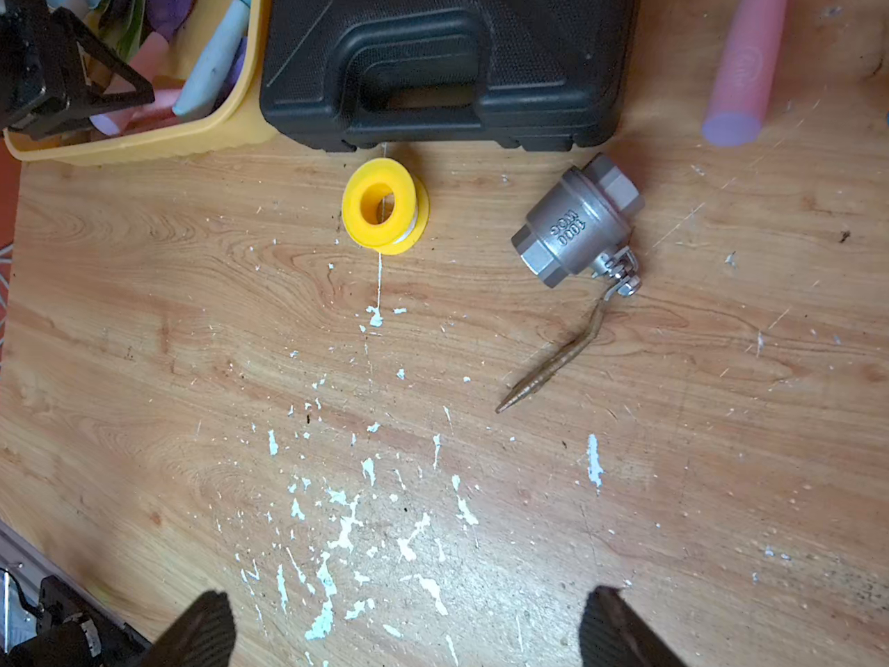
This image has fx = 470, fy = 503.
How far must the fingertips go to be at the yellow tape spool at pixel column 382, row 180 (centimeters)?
I estimate 27.9 cm.
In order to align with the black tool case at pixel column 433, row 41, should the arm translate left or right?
Hmm, right.
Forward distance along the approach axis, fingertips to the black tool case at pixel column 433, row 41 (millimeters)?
Around 254 mm to go.
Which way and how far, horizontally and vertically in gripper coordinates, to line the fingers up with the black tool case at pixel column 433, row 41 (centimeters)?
It's 1.2 cm right and 11.6 cm up in the gripper's frame.
